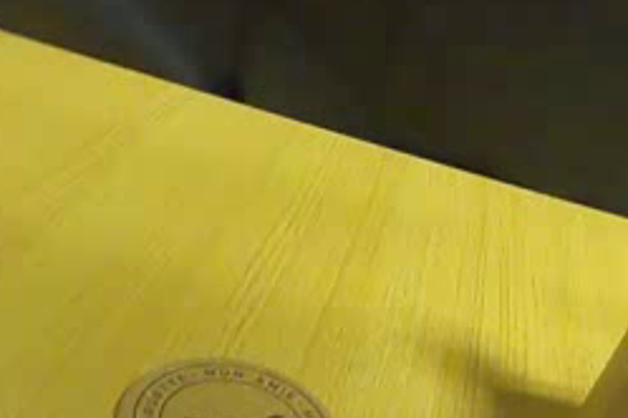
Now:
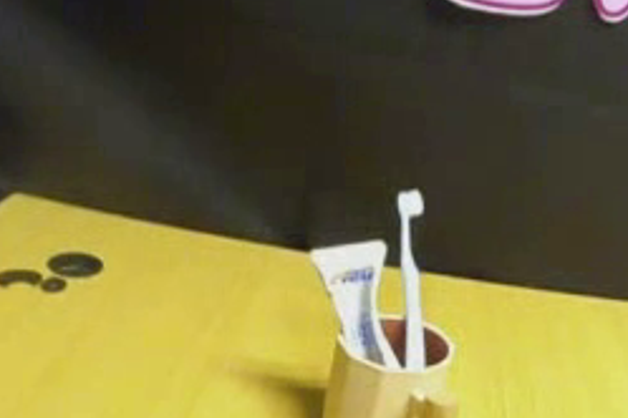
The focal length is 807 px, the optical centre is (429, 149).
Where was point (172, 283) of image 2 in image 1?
[24, 116]
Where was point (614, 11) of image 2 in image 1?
out of view
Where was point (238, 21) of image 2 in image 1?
out of view
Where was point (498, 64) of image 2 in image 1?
out of view
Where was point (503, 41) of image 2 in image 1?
out of view
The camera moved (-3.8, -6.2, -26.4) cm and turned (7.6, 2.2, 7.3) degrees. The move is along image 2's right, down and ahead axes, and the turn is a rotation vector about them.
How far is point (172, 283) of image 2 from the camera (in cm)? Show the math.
Match in image 1: (24, 116)
Lens distortion: too large to triangulate
Estimated depth ~ 72.2 cm
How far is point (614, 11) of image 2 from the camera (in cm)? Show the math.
Match in image 1: out of view, so can't triangulate
Estimated depth ~ 71.9 cm
